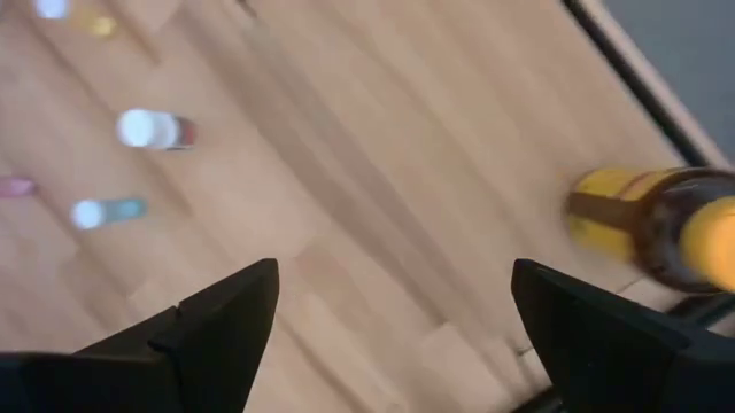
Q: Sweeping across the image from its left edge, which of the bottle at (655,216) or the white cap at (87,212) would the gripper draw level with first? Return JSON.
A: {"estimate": "the white cap"}
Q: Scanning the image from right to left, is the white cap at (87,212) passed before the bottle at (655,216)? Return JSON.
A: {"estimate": "no"}
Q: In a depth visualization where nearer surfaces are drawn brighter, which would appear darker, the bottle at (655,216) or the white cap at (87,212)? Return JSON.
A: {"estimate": "the white cap"}
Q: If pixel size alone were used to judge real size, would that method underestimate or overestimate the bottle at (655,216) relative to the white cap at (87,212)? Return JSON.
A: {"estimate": "overestimate"}
